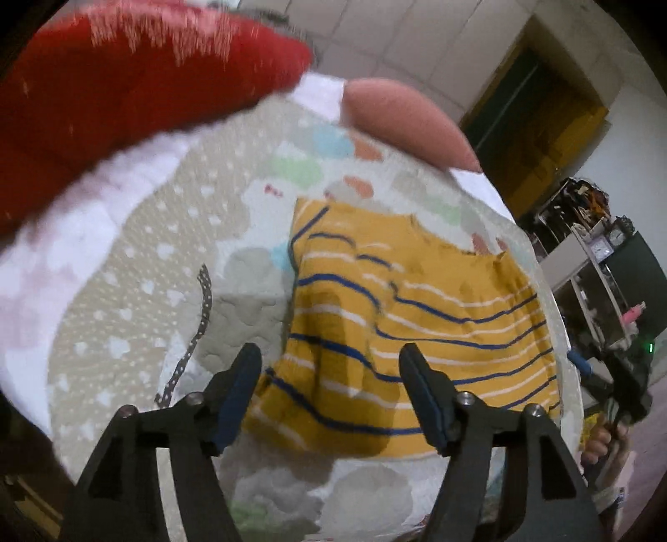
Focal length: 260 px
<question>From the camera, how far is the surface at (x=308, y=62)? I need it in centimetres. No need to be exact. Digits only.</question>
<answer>70</answer>
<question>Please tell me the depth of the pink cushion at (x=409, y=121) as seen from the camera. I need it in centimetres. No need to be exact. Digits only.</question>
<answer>51</answer>
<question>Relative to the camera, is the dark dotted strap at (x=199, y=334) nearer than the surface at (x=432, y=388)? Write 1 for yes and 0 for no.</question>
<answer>0</answer>
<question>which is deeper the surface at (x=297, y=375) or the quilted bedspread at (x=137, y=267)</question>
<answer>quilted bedspread at (x=137, y=267)</answer>
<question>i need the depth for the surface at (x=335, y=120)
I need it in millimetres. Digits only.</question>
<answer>569</answer>
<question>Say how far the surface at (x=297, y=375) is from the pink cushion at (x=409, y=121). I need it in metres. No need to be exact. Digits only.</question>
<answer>0.60</answer>
